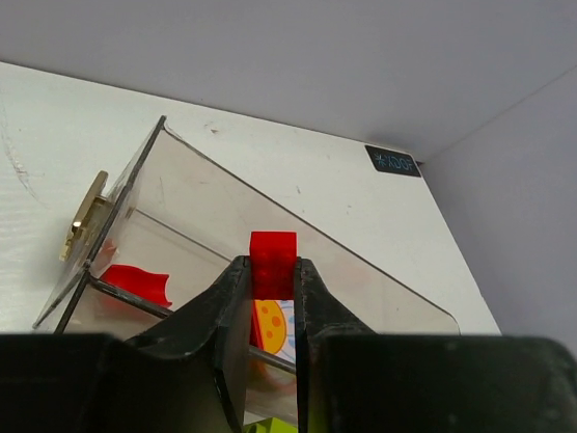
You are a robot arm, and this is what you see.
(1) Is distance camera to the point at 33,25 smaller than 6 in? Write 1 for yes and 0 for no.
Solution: 0
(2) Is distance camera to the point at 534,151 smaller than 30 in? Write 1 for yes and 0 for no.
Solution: 1
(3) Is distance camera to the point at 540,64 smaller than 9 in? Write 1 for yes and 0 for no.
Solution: 0
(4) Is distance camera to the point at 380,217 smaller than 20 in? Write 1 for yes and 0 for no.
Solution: 1
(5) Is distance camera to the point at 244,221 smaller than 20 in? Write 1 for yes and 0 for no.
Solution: 1
